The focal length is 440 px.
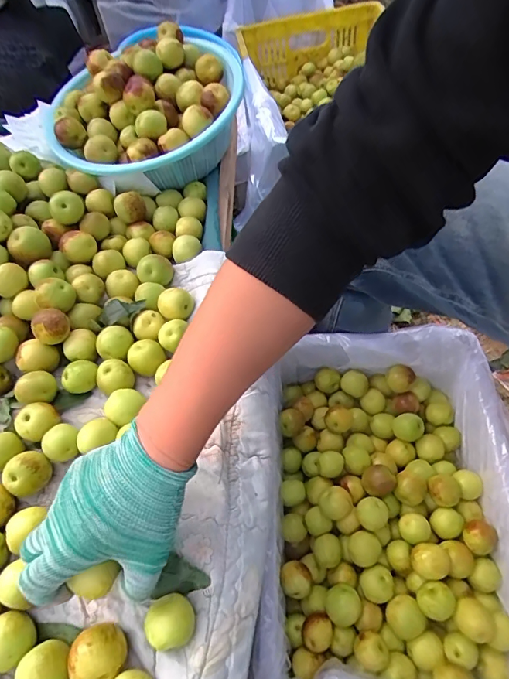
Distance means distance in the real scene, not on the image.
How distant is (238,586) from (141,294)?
0.296 m

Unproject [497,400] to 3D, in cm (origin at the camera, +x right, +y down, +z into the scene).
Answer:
(29.4, 7.4, 53.2)

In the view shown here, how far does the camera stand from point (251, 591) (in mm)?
349

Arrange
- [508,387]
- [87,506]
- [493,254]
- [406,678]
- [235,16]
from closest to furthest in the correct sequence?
[87,506] → [493,254] → [406,678] → [508,387] → [235,16]

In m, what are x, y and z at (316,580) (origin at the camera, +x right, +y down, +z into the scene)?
(0.074, 0.286, 0.522)

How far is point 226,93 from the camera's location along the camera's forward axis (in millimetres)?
557

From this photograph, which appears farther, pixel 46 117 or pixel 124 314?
pixel 46 117

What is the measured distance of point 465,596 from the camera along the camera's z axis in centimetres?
48.6

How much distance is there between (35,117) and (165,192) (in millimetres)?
226

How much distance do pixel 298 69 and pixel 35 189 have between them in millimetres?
912

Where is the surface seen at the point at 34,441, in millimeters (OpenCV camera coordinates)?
(-205, 96, 410)

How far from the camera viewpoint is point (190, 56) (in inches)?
24.30

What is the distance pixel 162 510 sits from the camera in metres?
0.292

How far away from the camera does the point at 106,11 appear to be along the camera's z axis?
4.673 ft

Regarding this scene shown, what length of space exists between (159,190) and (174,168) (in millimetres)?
41

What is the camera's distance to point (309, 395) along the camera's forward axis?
0.648 m

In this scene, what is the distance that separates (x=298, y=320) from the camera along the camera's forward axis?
299mm

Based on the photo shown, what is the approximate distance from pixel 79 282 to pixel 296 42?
104.3 centimetres

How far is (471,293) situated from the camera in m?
0.414

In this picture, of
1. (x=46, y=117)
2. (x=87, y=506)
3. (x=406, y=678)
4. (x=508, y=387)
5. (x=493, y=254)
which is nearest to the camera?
(x=87, y=506)

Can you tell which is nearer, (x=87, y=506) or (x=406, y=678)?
(x=87, y=506)

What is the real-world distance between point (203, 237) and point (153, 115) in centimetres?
16.5

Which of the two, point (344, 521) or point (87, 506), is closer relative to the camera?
point (87, 506)
